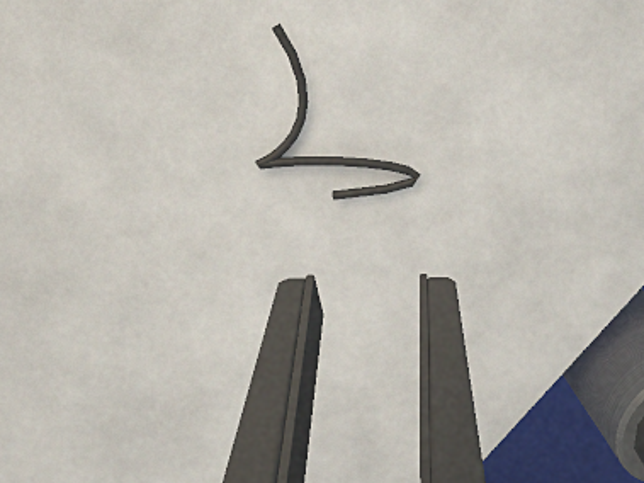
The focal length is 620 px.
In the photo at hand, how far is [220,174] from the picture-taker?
0.308 meters

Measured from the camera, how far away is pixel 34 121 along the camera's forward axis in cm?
29.7

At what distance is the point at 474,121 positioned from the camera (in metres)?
0.299

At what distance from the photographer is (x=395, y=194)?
0.313 metres

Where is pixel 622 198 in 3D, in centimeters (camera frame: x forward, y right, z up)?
(31.6, 16.3, 2.4)

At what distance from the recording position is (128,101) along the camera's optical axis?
0.294 meters

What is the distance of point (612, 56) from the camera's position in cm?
28.8

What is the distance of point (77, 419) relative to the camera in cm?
35.8

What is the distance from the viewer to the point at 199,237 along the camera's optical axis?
1.049ft

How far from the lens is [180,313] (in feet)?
1.101
